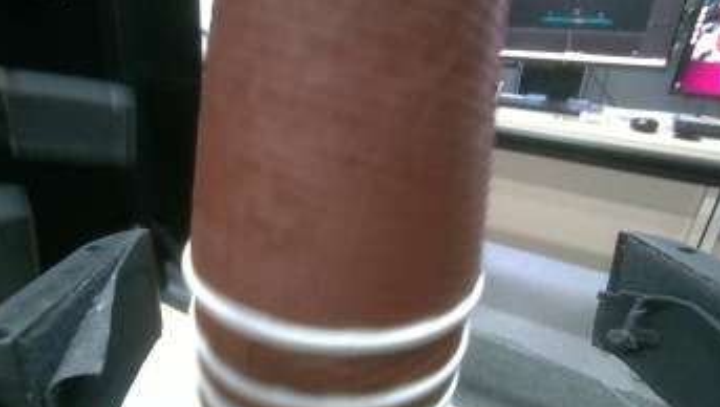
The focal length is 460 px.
distance from camera to point column 24, row 15 (cm)? No need to be exact. Write numbers in words.
Answer: one hundred sixteen centimetres
Report the depth value at point column 59, row 70. Give it in cm. No need to be exact. Write numbers in words.
Answer: one hundred twenty-six centimetres
Estimate the distance from the camera to point column 546, row 284. Give it in cm. No need to be exact. Write numbers in words.
Answer: one hundred eighty-nine centimetres
Give the depth of point column 70, row 246 relative to the camera. Give it in cm. No need to be exact. Write numbers in words.
Answer: one hundred forty centimetres
depth from camera for point column 706, row 74
Give it in cm. No need to be exact. Write numbers in words.
Answer: one hundred forty centimetres
Let me check the distance from point column 59, row 70 to point column 24, row 15. Give it in cm. No need to be exact. Write numbers in words.
Answer: sixteen centimetres
Find which of point column 603, row 177 and point column 13, row 137 lies farther from the camera.
Answer: point column 603, row 177
Give me the direct distance from point column 546, row 284 to point column 13, row 137. Give it in cm. No need to be exact. Write numbers in words.
Answer: one hundred ninety-seven centimetres
